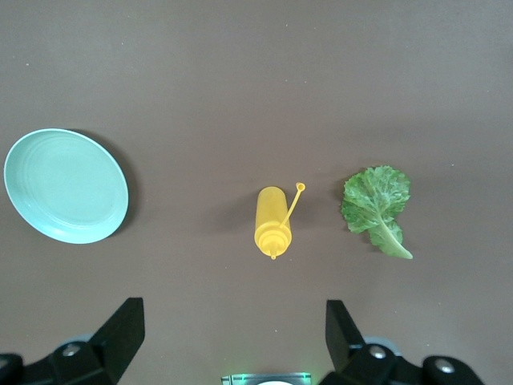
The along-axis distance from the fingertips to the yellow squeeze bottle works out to 218 millimetres.
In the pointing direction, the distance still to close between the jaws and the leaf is 336 millimetres.
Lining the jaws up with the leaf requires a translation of 205 millimetres right and 20 millimetres up.
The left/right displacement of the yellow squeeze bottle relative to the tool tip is 32 millimetres right.
